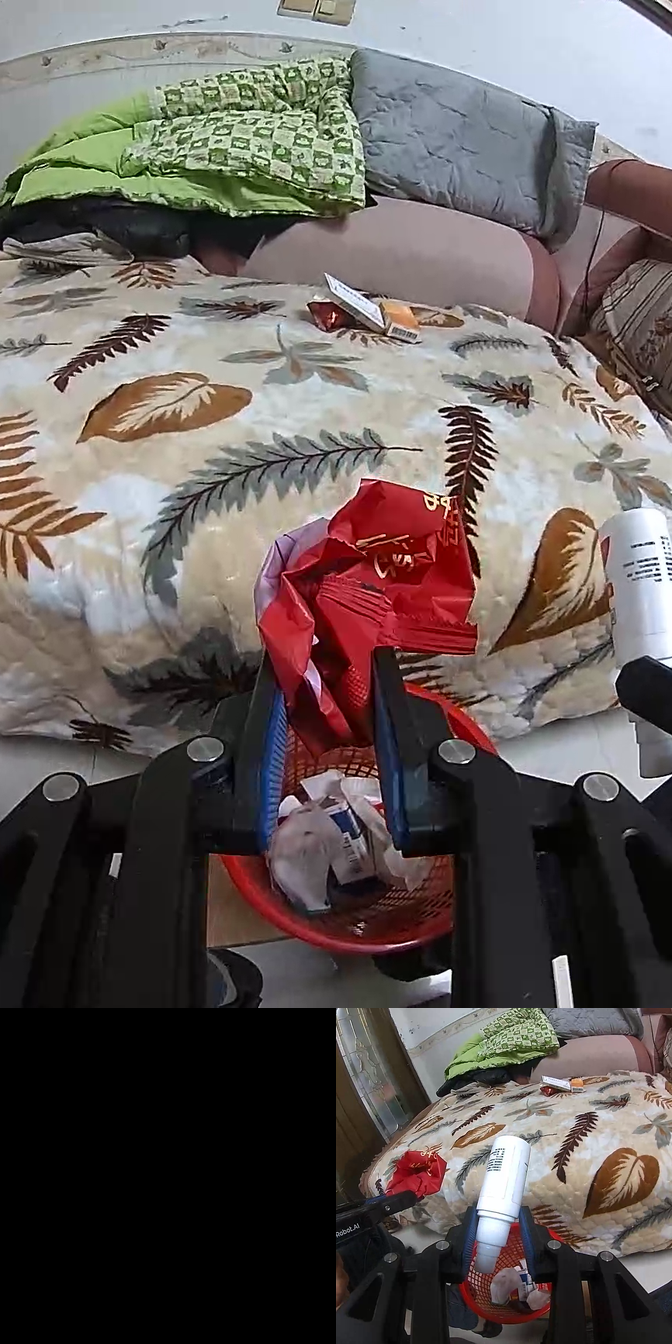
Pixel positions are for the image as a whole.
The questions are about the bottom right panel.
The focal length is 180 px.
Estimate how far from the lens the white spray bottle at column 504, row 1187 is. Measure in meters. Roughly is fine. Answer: 0.11
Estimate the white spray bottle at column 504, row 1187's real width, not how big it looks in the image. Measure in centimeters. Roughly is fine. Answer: 3
